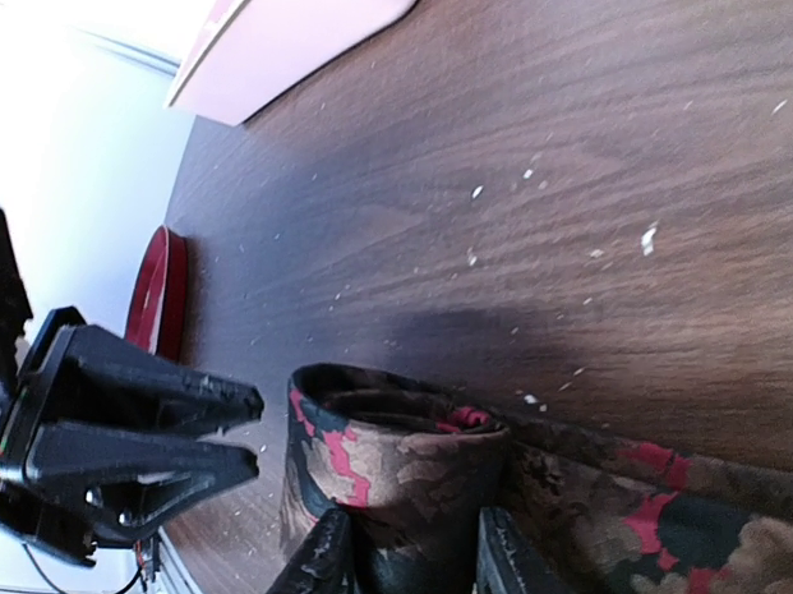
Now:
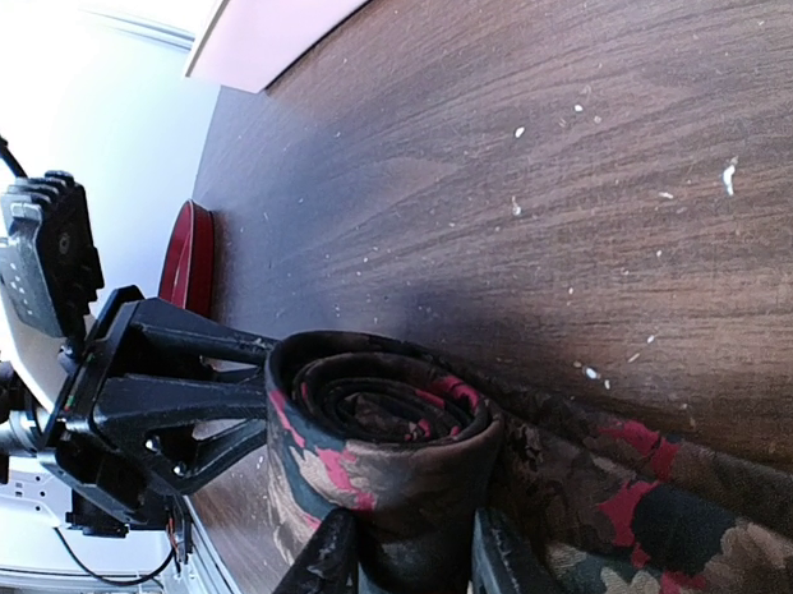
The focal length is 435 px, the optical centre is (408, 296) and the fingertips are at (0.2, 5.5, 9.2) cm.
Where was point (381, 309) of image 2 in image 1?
[351, 341]
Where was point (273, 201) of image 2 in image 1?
[249, 234]
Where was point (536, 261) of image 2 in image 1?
[487, 304]
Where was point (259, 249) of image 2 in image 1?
[235, 279]
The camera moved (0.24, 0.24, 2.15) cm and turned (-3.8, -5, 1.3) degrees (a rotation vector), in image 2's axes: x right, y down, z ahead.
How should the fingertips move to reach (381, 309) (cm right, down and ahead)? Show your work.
In image 1: (351, 341)
Lens distortion: small
Corrected for the turn = (351, 341) rotated by (3.8, 5, -1.3) degrees = (390, 313)
Disparity in x = 390 - 381 = 9 px, too small to triangulate
Depth by eye ≈ 16.8 cm
Right of the camera = (x - centre x) * depth / focal length = (381 - 408) * 16.8 / 435 = -1.0 cm
Down from the camera = (y - centre y) * depth / focal length = (309 - 296) * 16.8 / 435 = 0.5 cm
Offset = (right, down, depth) - fingertips = (-1.0, 0.5, 16.8) - (0.2, 5.5, 9.2) = (-1.2, -5.0, 7.6) cm
Between the fingers? no
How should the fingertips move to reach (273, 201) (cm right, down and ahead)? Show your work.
In image 1: (249, 234)
Lens distortion: too large to triangulate
Depth by eye ≈ 29.2 cm
Right of the camera ≈ -9.5 cm
Down from the camera ≈ -6.7 cm
Offset = (right, down, depth) - fingertips = (-9.5, -6.7, 29.2) - (0.2, 5.5, 9.2) = (-9.7, -12.2, 20.0) cm
Between the fingers? no
